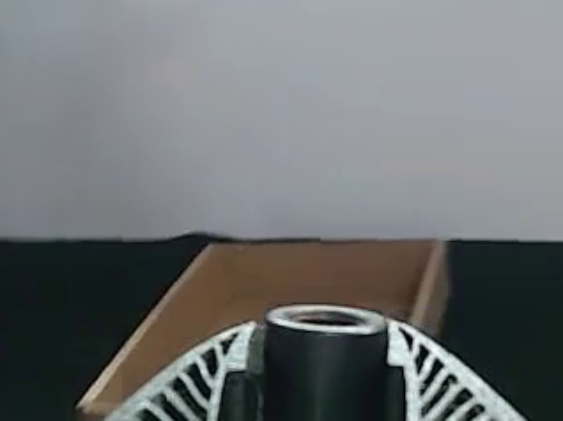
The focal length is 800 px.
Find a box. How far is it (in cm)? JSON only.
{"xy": [298, 283], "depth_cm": 49.3}
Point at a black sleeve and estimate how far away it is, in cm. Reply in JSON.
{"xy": [317, 420], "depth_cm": 11.9}
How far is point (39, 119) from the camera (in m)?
0.58
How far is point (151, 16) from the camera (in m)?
0.52
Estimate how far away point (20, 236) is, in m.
0.64
